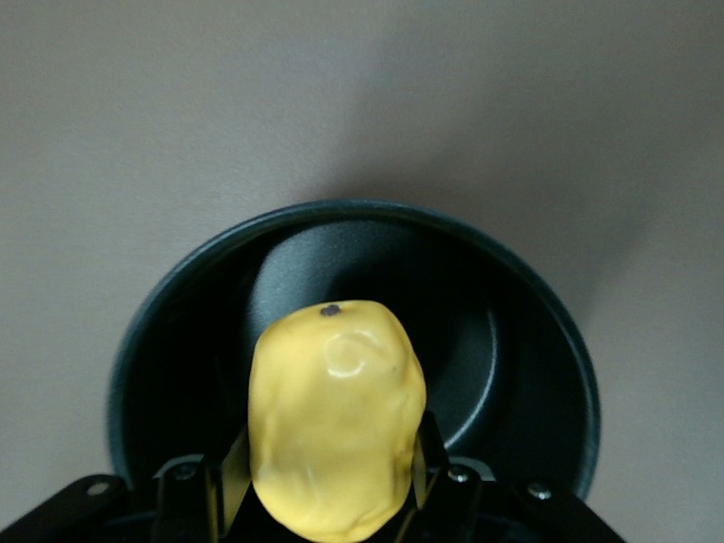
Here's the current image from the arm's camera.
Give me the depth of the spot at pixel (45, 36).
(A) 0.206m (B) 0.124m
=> (A)
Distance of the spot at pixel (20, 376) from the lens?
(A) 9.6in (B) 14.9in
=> (A)
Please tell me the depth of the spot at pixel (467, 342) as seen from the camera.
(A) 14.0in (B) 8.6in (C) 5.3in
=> (B)
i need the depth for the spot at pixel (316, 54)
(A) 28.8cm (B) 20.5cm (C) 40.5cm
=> (B)
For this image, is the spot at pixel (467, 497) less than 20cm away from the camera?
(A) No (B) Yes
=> (B)
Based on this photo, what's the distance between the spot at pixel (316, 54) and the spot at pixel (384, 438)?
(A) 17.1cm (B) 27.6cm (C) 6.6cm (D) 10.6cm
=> (A)
